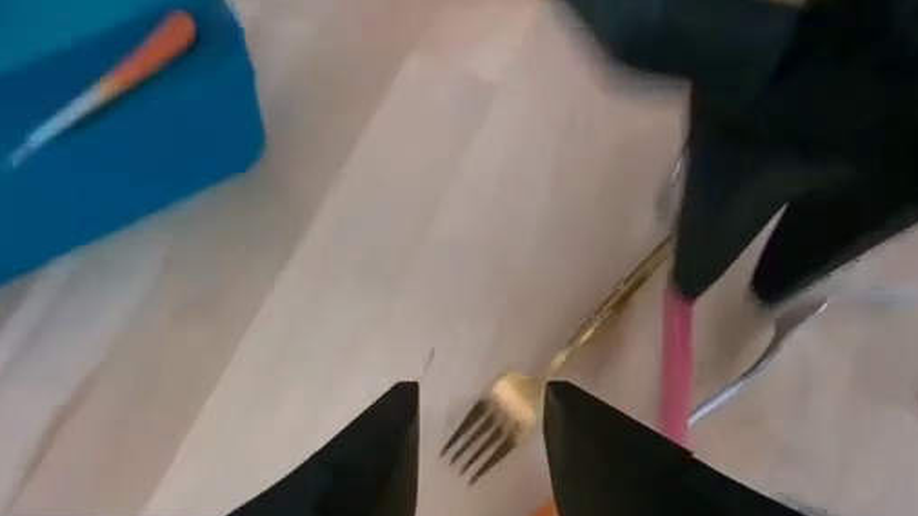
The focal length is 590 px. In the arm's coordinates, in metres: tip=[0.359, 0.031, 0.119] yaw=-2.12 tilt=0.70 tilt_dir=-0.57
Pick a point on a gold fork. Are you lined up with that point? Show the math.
Gold fork: at (498, 424)
Spot straight below the gripper: (447, 465)
Offset right in the picture ≈ 0.020 m
Offset up in the picture ≈ 0.015 m
Picture right, in the arm's axes = (cos(yaw), sin(yaw)) = (cos(-2.12), sin(-2.12)) = (-0.522, -0.853)
Picture up, in the arm's axes = (-sin(yaw), cos(yaw)) = (0.853, -0.522)
Move = offset right × picture right + offset up × picture up = 0.020 × (-0.522, -0.853) + 0.015 × (0.853, -0.522) = (0.002, -0.025) m
Goal = tip + move = (0.359, 0.031) + (0.002, -0.025) = (0.361, 0.006) m
Length of the move = √(0.002² + (-0.025)²) = 0.025 m
Lined up (within 0.02 m)? 0.025 ≥ 0.02, so no
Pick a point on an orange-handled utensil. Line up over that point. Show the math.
Orange-handled utensil: at (168, 42)
Spot straight below the gripper: (447, 465)
Offset right in the picture ≈ -0.133 m
Offset up in the picture ≈ 0.196 m
Picture right, in the arm's axes = (cos(yaw), sin(yaw)) = (cos(-2.12), sin(-2.12)) = (-0.522, -0.853)
Picture up, in the arm's axes = (-sin(yaw), cos(yaw)) = (0.853, -0.522)
Move = offset right × picture right + offset up × picture up = -0.133 × (-0.522, -0.853) + 0.196 × (0.853, -0.522) = (0.237, 0.011) m
Goal = tip + move = (0.359, 0.031) + (0.237, 0.011) = (0.596, 0.042) m
Length of the move = √(0.237² + 0.011²) = 0.237 m
Lined up before moving (within 0.02 m)? 0.237 ≥ 0.02, so no
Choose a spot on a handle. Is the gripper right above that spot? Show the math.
Handle: at (615, 304)
Spot straight below the gripper: (447, 465)
Offset right in the picture ≈ 0.072 m
Offset up in the picture ≈ 0.065 m
Picture right, in the arm's axes = (cos(yaw), sin(yaw)) = (cos(-2.12), sin(-2.12)) = (-0.522, -0.853)
Picture up, in the arm's axes = (-sin(yaw), cos(yaw)) = (0.853, -0.522)
Move = offset right × picture right + offset up × picture up = 0.072 × (-0.522, -0.853) + 0.065 × (0.853, -0.522) = (0.018, -0.095) m
Goal = tip + move = (0.359, 0.031) + (0.018, -0.095) = (0.377, -0.064) m
Length of the move = √(0.018² + (-0.095)²) = 0.097 m
Lined up (within 0.02 m)? 0.097 ≥ 0.02, so no
